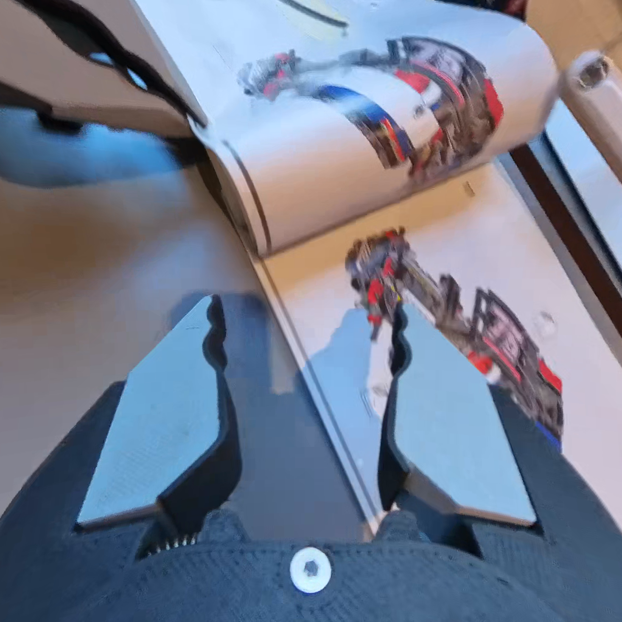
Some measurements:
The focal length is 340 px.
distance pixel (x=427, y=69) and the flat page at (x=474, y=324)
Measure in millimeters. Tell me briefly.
Straight-line distance, pixel (x=427, y=69) to the flat page at (x=474, y=324): 142 millimetres.
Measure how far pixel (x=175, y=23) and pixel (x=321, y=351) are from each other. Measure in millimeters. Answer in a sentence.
The actual distance between pixel (x=175, y=23) and pixel (x=321, y=351) is close to 210 millimetres.
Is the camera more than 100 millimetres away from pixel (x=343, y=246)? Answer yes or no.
Yes.
